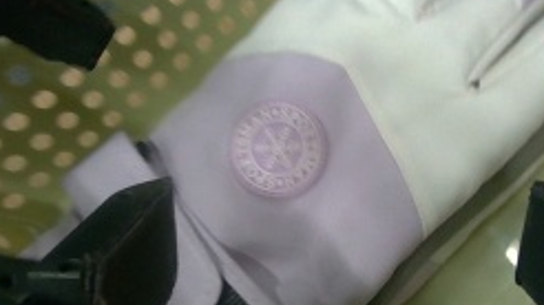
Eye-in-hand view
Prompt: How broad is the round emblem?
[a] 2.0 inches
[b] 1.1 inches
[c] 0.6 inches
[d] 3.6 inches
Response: b

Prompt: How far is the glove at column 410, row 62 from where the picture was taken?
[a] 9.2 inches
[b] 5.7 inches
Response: b

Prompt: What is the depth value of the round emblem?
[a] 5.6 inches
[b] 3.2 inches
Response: a

